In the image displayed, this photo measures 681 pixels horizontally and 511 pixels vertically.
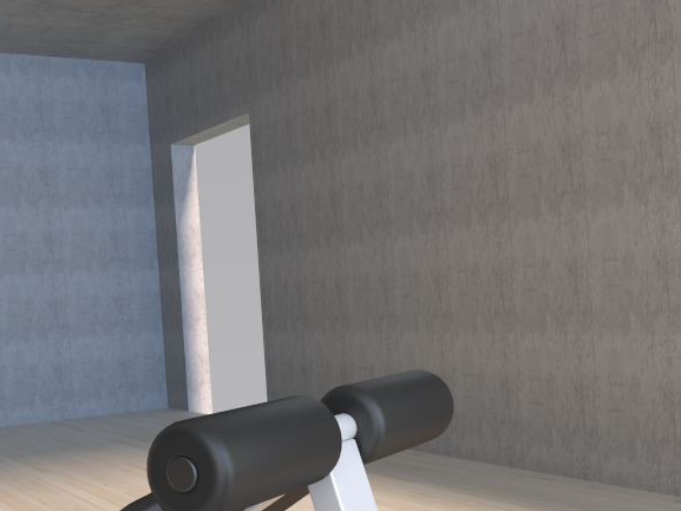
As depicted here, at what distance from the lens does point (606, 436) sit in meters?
4.14

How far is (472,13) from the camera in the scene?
4.85 metres

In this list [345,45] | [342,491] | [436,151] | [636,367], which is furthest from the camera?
[345,45]

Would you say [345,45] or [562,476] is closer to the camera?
[562,476]

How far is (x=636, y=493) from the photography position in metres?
3.91

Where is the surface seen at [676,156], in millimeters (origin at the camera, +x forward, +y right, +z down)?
(3791, 1235, -366)

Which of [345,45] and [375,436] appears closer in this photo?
[375,436]

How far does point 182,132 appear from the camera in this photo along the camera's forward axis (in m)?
8.03

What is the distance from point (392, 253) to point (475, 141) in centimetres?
91

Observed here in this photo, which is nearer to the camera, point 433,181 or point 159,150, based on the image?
point 433,181

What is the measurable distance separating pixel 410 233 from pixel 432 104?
2.17 feet

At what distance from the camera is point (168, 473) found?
0.82 metres

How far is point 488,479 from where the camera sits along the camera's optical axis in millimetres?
4433

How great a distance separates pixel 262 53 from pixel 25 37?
196 cm

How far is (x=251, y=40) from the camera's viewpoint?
22.7ft

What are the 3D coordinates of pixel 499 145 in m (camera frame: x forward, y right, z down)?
(4.70, 0.72, -0.49)

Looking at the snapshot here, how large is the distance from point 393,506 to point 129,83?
5.47m

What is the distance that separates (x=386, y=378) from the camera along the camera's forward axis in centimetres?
110

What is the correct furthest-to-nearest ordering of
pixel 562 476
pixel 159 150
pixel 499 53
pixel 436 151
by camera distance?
pixel 159 150 > pixel 436 151 > pixel 499 53 > pixel 562 476

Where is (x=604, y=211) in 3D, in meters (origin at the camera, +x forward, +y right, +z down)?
(4.12, 1.05, -0.18)

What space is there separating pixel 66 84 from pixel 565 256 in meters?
5.20

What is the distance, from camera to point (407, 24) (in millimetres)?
5327

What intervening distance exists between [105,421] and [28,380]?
0.73 m
